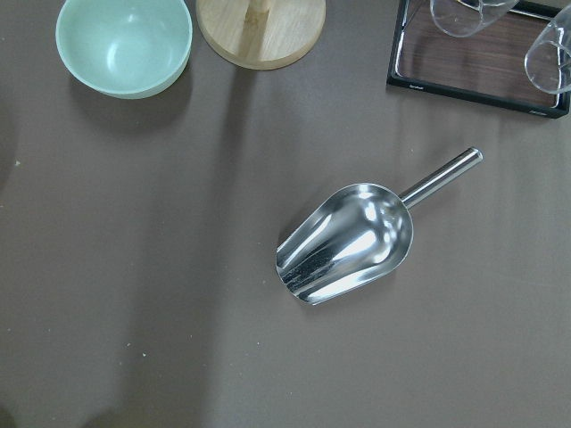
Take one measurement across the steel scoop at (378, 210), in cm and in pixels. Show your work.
Actual size ≈ 8.6 cm
Edge pixels: (365, 183), (402, 261)
Size in the image = √((402 − 365)² + (261 − 183)²) = 86 px
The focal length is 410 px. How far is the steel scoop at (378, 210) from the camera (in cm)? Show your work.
Distance = focal length × actual size ÷ size in the image = 410 × 8.6 ÷ 86 = 41.0 cm
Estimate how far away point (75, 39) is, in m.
0.424
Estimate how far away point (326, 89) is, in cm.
47.4
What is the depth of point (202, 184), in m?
0.451
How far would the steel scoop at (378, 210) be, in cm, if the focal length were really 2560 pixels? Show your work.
Distance = focal length × actual size ÷ size in the image = 2560 × 8.6 ÷ 86 = 256.0 cm
